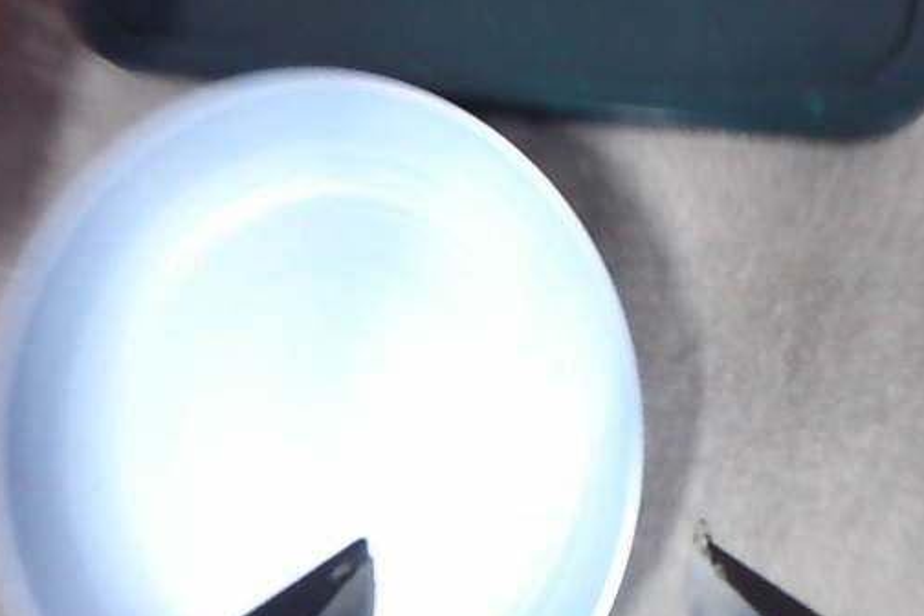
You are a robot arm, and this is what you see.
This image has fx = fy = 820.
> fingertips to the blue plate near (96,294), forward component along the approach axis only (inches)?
6.3
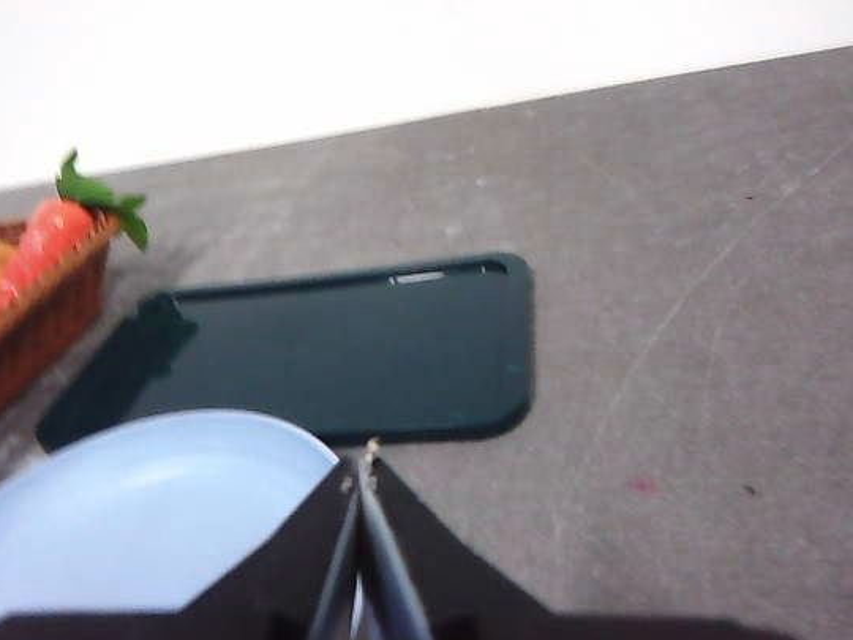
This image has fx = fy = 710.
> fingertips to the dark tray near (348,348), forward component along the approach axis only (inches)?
10.4
